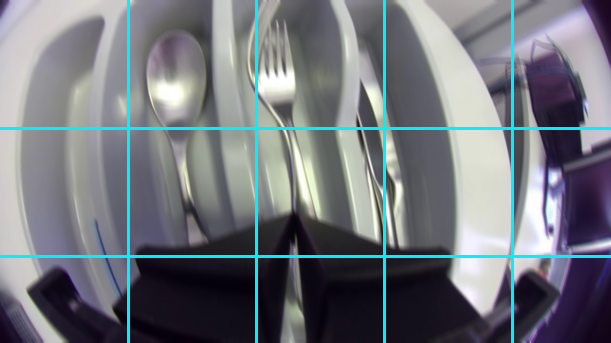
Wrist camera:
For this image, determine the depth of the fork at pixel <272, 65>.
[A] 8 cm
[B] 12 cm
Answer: B
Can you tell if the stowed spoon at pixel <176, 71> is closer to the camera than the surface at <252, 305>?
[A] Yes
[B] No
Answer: B
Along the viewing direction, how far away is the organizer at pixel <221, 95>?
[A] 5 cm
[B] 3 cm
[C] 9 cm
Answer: C
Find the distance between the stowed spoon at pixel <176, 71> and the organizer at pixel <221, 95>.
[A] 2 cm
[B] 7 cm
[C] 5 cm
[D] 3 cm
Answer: C
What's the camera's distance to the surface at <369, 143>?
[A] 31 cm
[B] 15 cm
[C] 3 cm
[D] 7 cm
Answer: B
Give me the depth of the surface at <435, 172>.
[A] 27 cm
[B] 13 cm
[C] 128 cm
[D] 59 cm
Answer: B
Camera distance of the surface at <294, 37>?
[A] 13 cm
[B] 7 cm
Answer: A
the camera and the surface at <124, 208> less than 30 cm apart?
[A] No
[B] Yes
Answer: B
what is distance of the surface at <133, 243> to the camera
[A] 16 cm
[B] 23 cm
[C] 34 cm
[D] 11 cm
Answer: D
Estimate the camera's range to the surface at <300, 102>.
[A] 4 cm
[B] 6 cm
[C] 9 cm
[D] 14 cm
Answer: D
